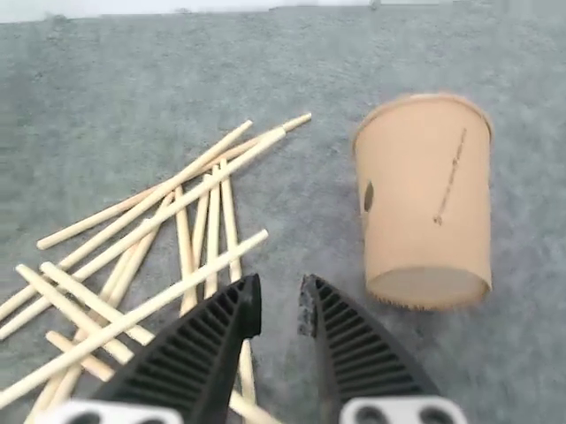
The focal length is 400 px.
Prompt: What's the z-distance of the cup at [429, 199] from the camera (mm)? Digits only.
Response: 167

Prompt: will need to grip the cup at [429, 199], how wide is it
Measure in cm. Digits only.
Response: 5.8

